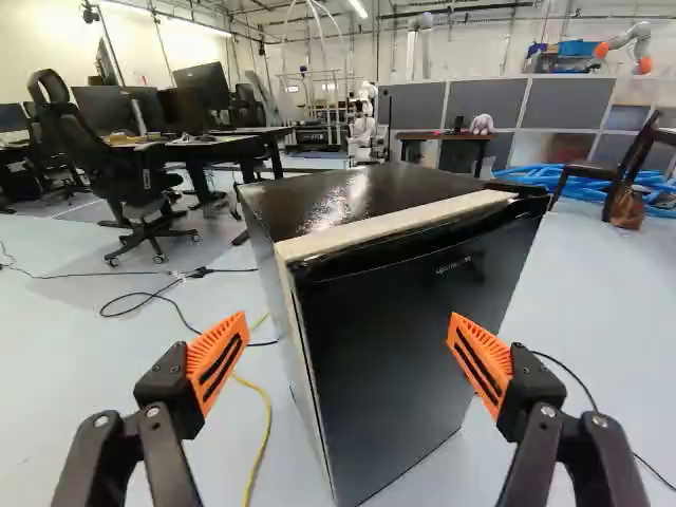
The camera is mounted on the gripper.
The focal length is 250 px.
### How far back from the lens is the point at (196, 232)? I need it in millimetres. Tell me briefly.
Maybe 2218 mm.

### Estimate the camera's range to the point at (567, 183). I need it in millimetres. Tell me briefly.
Its depth is about 2747 mm.

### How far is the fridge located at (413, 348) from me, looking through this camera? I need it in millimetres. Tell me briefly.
Approximately 429 mm.

